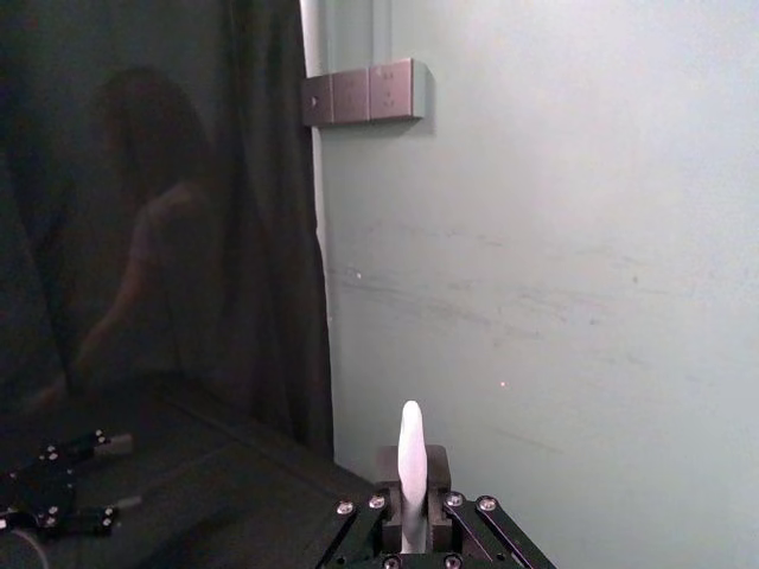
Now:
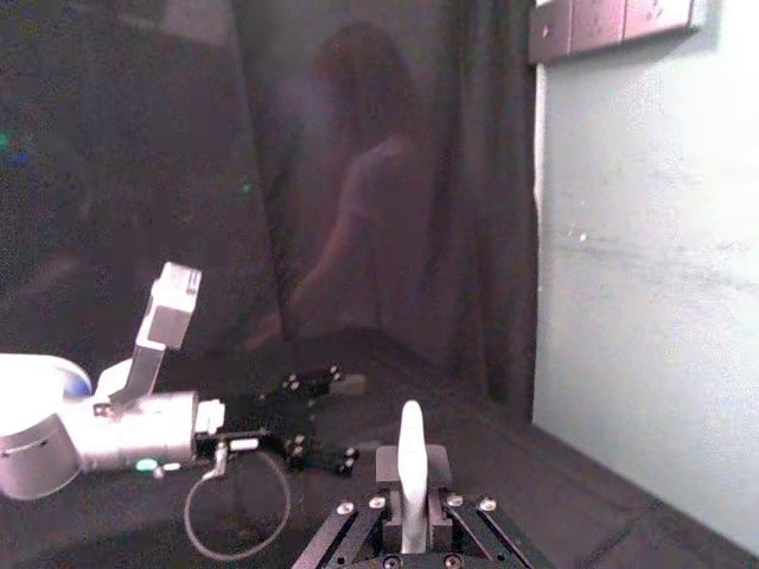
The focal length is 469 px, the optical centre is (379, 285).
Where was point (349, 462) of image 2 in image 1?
[106, 522]
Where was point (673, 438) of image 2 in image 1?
[434, 438]
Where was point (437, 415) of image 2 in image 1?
[224, 458]
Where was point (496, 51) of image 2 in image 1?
[275, 113]
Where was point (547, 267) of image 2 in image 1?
[334, 301]
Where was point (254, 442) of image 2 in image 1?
[2, 523]
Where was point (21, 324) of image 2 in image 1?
out of view
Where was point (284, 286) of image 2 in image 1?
[67, 338]
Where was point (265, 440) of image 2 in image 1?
[13, 518]
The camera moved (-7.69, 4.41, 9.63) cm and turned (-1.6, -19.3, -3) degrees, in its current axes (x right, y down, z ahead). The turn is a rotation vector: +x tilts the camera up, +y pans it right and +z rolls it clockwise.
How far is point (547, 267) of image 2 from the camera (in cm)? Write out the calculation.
Same point in image 1: (334, 301)
Lens distortion: small
With the camera's turn undone = (334, 301) rotated by (1.6, 19.3, 3) degrees = (494, 290)
Shift in x = 494 - 547 = -53 px
Pixels from centre = 494 - 379 = 115 px
Depth = (focal length * move right - pixels from centre * move ahead) / shift = (469 * (-7.69) - 115 * 9.63) / (-53) = (-3606.61 - 1107.45) / (-53) = -4714.06 / (-53) = 88.9 cm
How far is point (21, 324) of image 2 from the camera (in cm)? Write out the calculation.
Same point in image 1: out of view, so can't triangulate
Depth by eye ≈ 68.3 cm
